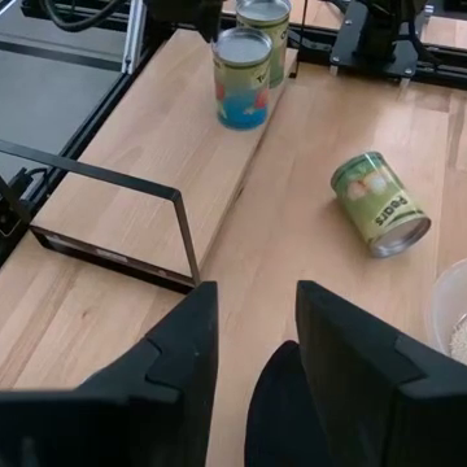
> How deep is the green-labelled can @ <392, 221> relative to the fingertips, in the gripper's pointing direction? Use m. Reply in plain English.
In the pointing direction, the distance still to close between the jaws and the green-labelled can @ <392, 221> is 0.300 meters.
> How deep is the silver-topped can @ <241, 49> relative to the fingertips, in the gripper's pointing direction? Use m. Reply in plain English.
In the pointing direction, the distance still to close between the jaws and the silver-topped can @ <241, 49> is 0.403 meters.
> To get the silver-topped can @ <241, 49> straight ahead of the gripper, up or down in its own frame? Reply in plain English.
In the tool frame, pointing straight at the silver-topped can @ <241, 49> requires the gripper to move up.
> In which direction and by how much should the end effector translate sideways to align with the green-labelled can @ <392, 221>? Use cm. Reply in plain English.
Lining my fingers up with the green-labelled can @ <392, 221> takes a sideways move of 16.0 centimeters right.
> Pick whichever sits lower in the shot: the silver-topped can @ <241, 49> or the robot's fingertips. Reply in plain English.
In the shot, the robot's fingertips appear lower than the silver-topped can @ <241, 49>.
